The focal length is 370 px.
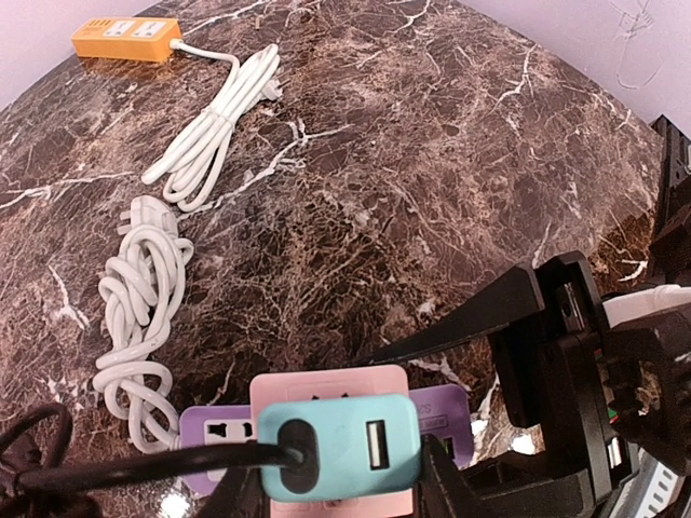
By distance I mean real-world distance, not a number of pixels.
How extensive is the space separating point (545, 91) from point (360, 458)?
46.0cm

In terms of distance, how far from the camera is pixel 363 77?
0.344m

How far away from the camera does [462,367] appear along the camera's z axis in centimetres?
23.1

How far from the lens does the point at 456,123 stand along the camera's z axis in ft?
1.067

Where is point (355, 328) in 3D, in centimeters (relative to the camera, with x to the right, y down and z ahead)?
(1.3, 4.4, 23.8)

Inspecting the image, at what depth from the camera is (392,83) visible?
1.126 ft

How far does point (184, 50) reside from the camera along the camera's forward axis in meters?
0.345

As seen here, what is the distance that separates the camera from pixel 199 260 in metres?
0.250

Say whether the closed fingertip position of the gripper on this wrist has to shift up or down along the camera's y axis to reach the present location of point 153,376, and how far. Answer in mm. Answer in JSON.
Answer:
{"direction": "down", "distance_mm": 20}

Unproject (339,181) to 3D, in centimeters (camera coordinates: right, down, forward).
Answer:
(0.3, -6.1, 28.6)

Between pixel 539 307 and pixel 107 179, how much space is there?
1.067ft

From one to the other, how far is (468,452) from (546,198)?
247mm

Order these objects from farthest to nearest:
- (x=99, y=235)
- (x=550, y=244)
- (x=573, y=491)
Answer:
(x=550, y=244) > (x=99, y=235) > (x=573, y=491)

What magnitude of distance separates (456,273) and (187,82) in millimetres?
315

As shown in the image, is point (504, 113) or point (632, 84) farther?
point (632, 84)

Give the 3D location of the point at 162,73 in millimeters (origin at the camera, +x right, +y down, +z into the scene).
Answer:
(-188, -201, 335)

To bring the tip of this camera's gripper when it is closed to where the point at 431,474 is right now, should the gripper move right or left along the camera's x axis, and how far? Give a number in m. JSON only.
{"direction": "right", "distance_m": 0.020}

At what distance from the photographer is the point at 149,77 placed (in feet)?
1.093

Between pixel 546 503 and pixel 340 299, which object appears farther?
pixel 340 299

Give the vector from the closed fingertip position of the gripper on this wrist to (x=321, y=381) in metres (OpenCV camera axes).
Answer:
(-0.008, -0.010, 0.037)

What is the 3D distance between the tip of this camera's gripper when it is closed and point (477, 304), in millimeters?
74

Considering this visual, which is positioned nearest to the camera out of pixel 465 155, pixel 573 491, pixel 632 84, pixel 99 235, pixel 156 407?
pixel 573 491

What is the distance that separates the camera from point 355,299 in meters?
0.247

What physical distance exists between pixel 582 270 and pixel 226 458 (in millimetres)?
138

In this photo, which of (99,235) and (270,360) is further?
(99,235)

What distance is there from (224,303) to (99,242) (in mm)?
119

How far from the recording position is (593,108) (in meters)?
0.371
